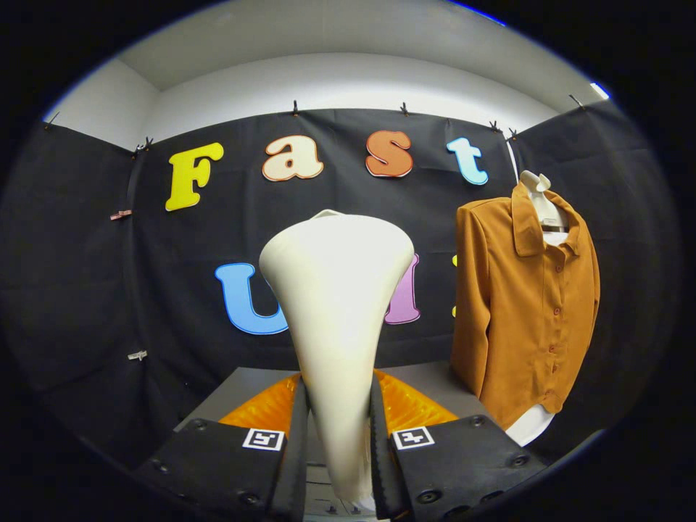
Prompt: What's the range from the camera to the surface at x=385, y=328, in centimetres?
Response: The depth of the surface at x=385, y=328 is 91.3 cm.

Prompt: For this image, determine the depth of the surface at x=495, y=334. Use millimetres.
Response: Relative to the camera, the surface at x=495, y=334 sits at a depth of 346 mm.

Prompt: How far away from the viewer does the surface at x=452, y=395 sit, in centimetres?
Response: The surface at x=452, y=395 sits 35.3 cm from the camera.

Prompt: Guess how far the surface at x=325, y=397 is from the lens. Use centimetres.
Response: The z-distance from the camera to the surface at x=325, y=397 is 10.5 cm.

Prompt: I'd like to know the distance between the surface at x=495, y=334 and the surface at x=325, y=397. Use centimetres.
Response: The segment joining the surface at x=495, y=334 and the surface at x=325, y=397 has a length of 37.3 cm.

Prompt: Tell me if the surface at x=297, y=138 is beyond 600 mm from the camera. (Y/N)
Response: Y

